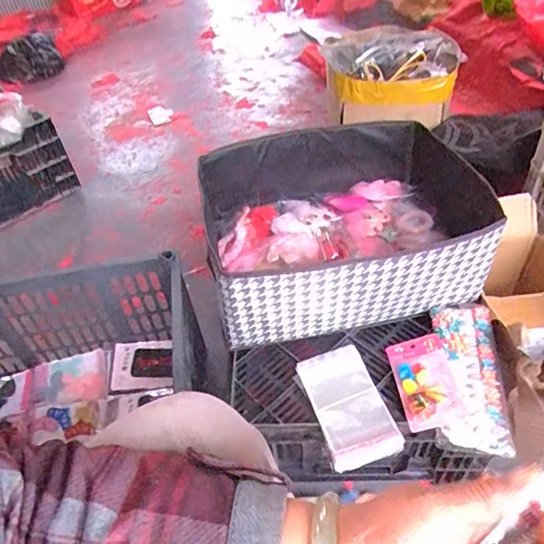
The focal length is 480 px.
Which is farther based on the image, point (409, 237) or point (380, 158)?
point (380, 158)

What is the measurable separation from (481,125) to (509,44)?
47.9 cm

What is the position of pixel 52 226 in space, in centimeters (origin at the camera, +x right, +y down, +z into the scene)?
(-62.4, -12.8, 136.3)

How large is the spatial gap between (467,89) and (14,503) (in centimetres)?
168.5

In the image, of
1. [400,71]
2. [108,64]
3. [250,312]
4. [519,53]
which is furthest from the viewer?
[108,64]

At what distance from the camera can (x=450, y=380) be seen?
0.68 meters

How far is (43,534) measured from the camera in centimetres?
25.8

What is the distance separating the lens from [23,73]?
80.66 inches

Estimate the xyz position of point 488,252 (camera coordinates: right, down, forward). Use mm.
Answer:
(305, -28, 675)

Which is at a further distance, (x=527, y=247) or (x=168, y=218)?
(x=168, y=218)

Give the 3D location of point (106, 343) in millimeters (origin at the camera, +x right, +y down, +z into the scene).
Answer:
(-321, 138, 931)

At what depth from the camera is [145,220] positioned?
131.7 cm

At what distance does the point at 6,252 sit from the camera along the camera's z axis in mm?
1339

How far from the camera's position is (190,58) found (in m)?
2.04

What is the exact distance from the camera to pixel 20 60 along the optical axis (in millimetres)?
2095

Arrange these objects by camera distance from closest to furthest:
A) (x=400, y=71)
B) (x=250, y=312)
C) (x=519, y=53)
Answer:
(x=250, y=312) → (x=400, y=71) → (x=519, y=53)

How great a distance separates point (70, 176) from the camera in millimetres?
1421

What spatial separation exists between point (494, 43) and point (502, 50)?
32mm

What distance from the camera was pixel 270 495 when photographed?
278 mm

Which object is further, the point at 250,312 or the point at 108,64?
the point at 108,64

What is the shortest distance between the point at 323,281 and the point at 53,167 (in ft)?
3.52

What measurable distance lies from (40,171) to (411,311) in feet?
3.70

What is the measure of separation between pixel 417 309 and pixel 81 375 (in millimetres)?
631
